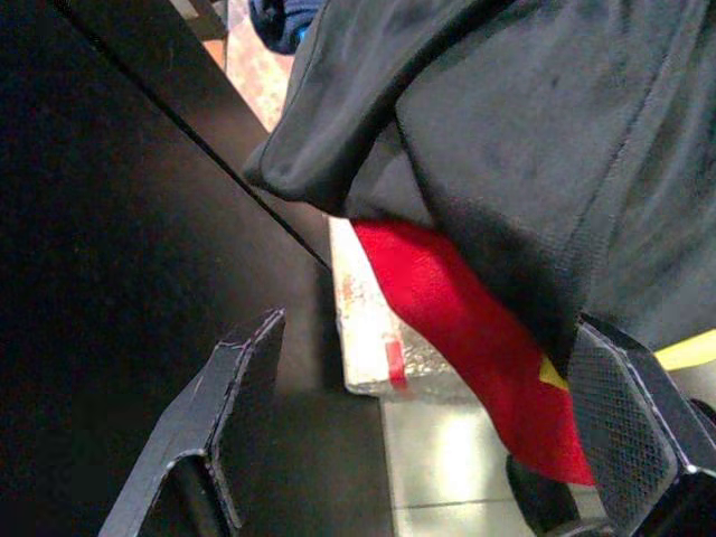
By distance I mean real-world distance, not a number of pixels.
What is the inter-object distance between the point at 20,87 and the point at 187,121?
12.4cm

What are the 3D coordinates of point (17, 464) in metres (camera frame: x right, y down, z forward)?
(-0.115, 0.065, 0.152)

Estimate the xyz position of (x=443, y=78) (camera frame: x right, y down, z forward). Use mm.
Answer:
(23, -56, 131)

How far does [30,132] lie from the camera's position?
184 millimetres

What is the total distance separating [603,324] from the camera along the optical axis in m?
0.093

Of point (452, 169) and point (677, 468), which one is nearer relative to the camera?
point (677, 468)

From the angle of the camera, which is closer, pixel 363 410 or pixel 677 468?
pixel 677 468

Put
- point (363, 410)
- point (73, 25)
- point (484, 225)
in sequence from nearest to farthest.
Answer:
point (484, 225)
point (73, 25)
point (363, 410)

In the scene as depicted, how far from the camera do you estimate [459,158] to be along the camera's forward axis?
0.119 m

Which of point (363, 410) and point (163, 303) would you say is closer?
point (163, 303)

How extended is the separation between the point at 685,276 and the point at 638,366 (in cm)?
5.1

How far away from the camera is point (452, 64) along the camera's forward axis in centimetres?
13.1

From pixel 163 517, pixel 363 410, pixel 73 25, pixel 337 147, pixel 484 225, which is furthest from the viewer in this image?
pixel 363 410

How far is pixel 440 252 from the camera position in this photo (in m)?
0.145

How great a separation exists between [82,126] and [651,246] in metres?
0.235

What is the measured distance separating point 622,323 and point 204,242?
24.9 centimetres

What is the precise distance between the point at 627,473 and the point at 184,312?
23.3 cm

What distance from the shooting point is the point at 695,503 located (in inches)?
2.76

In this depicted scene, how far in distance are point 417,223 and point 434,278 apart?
0.78 inches

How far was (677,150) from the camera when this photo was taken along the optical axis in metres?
0.108

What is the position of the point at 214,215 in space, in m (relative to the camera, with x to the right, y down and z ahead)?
(-0.103, -0.038, 0.315)

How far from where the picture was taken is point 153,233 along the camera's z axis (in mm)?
247

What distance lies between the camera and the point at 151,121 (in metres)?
0.265
